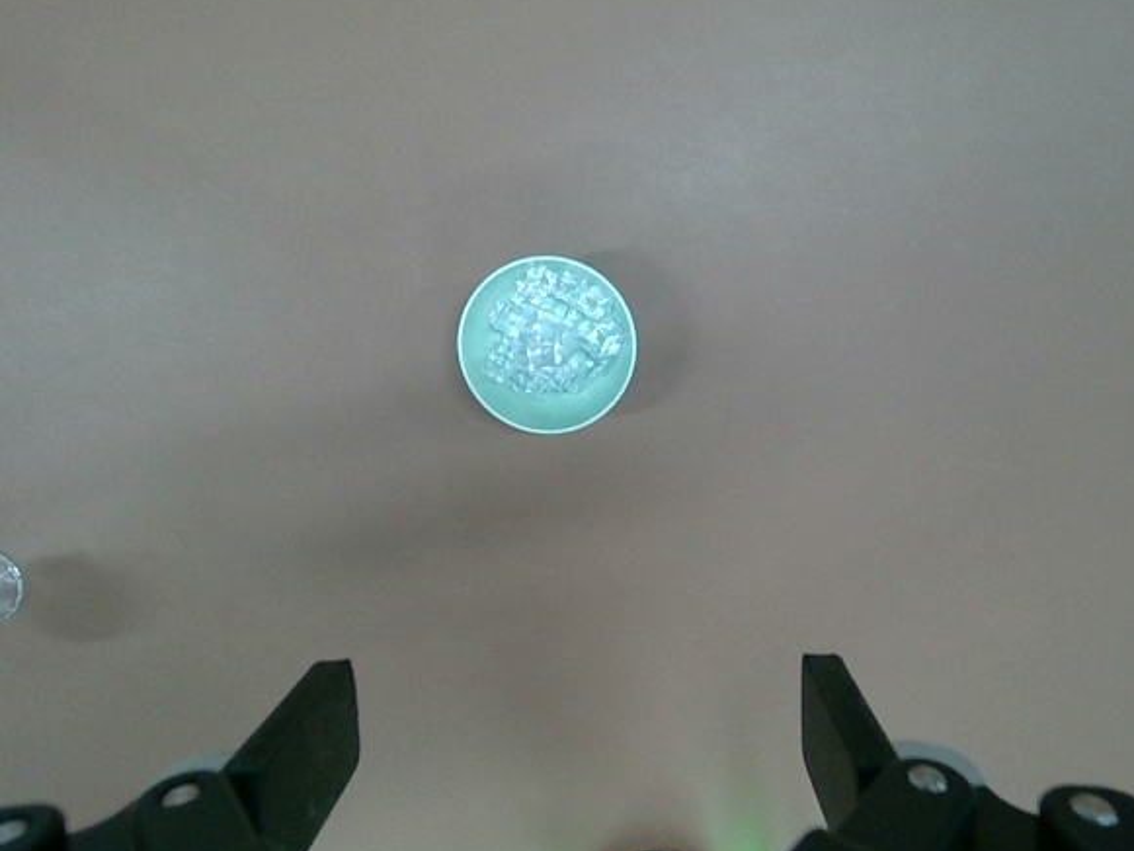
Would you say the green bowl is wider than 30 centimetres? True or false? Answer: false
